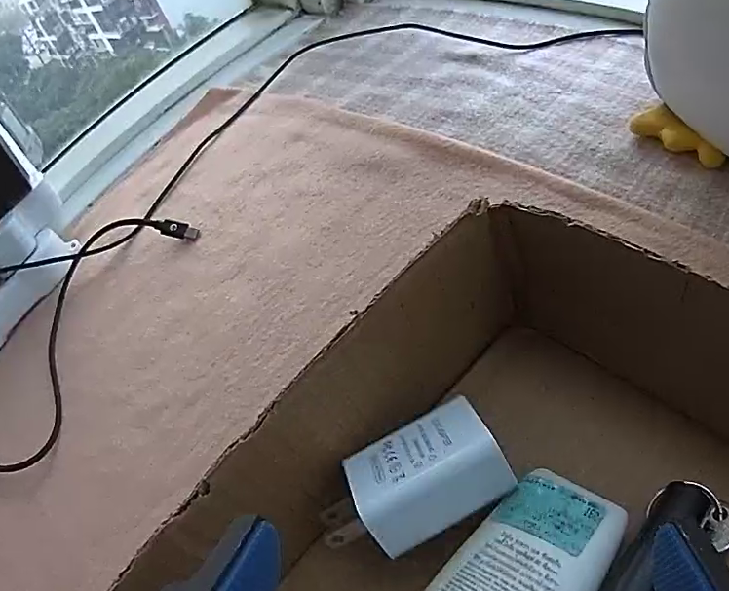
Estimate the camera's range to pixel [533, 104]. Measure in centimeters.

I'd estimate 33.7 cm.

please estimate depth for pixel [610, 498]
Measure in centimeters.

I'd say 17.7 cm.

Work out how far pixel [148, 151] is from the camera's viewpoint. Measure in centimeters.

Depth: 46.6 cm.

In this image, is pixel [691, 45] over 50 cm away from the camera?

Nope.

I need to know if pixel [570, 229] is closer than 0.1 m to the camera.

Nope.

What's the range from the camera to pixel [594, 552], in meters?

Its depth is about 0.149 m.

